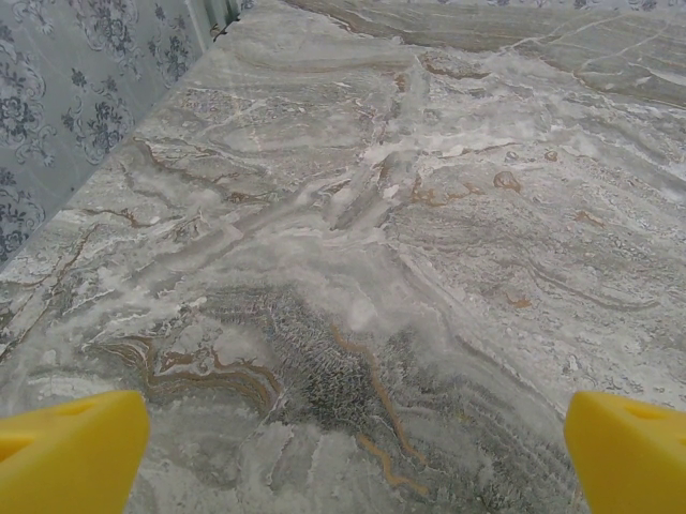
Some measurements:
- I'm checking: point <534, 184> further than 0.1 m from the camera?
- Yes.
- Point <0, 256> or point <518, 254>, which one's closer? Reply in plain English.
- Point <518, 254> is nearer.
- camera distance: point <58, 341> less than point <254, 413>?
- No.
